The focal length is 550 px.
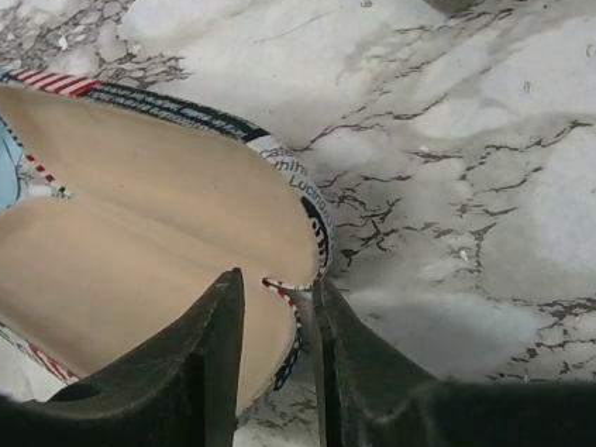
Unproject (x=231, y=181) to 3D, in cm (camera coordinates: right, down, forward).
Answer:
(-2.0, -1.3, 16.7)

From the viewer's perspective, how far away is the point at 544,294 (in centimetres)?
14.9

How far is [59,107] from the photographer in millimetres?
197

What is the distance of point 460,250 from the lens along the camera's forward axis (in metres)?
0.162

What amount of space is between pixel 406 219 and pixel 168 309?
83 mm

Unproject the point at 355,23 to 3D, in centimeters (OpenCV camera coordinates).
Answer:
(2.0, -7.0, 19.2)

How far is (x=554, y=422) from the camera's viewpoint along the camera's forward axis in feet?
0.104

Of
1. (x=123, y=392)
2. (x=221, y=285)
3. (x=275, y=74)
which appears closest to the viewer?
(x=123, y=392)

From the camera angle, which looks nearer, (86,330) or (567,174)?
(567,174)

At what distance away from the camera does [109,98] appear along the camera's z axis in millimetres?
168

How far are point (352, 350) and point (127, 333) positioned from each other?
11.1cm

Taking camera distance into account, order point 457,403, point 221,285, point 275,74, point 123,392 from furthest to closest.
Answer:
point 275,74, point 221,285, point 123,392, point 457,403

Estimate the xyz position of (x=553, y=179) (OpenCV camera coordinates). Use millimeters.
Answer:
(71, -12, 152)

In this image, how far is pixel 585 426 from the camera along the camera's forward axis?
1.24 inches

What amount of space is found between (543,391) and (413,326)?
136mm

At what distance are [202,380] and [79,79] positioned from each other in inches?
4.96

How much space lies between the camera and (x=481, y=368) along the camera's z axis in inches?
6.08

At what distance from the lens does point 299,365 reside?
0.182 meters

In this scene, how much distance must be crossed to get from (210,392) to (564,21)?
139 millimetres

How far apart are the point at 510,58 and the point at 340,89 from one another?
56 mm

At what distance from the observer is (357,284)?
0.177 metres

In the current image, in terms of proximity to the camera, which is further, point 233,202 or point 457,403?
point 233,202

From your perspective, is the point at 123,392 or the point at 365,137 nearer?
the point at 123,392
